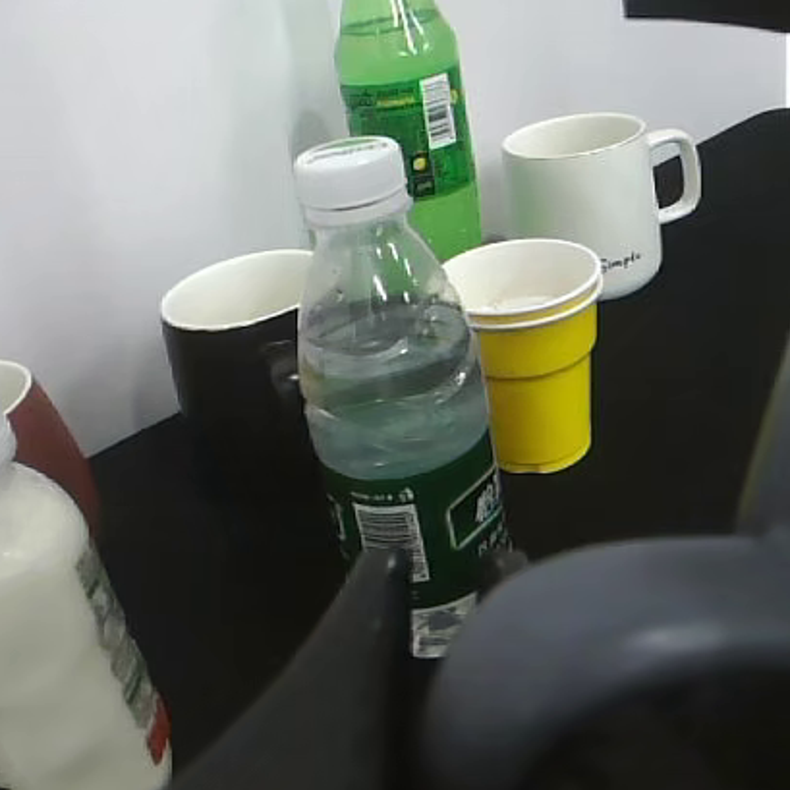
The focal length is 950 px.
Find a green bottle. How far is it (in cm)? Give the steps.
Position in the image: (404, 80)
Edges: (345, 104), (461, 86)
Apparent size = √((461 − 345)² + (104 − 86)²) = 117 px
Actual size ≈ 5.8 cm
Depth = focal length × actual size ÷ apparent size = 950 × 5.8 ÷ 117 = 47.1 cm
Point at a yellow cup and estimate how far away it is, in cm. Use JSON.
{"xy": [534, 348], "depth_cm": 37.8}
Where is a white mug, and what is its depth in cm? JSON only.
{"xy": [584, 196], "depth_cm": 53.0}
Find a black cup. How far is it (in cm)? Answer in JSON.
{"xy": [236, 389], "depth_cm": 39.8}
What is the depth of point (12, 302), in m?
0.446
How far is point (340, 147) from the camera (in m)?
0.279
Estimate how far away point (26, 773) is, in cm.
25.4
